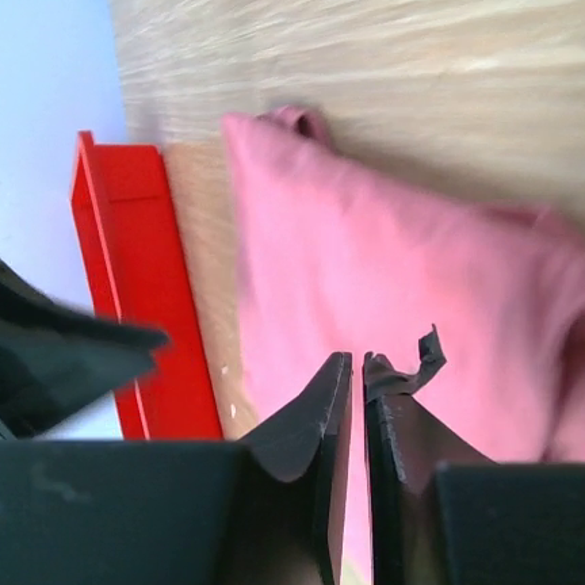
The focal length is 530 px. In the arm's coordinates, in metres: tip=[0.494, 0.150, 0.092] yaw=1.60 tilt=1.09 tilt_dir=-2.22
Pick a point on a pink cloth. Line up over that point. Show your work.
Pink cloth: pixel (356, 259)
Going straight down, the gripper lands at: (464, 335)
Gap right in the image ≈ -0.057 m
Gap up in the image ≈ 0.016 m
Image right, in the arm's axes = (cos(yaw), sin(yaw)) = (cos(1.60), sin(1.60)) = (-0.029, 1.000)
Image up, in the arm's axes = (-sin(yaw), cos(yaw)) = (-1.000, -0.029)
Move = gap right × image right + gap up × image up = -0.057 × (-0.029, 1.000) + 0.016 × (-1.000, -0.029) = (-0.014, -0.057) m
Target = tip + move = (0.494, 0.150) + (-0.014, -0.057) = (0.480, 0.093) m
Distance to move = √((-0.014)² + (-0.057)²) = 0.059 m
Lined up before moving (within 0.02 m)? 0.059 ≥ 0.02, so no
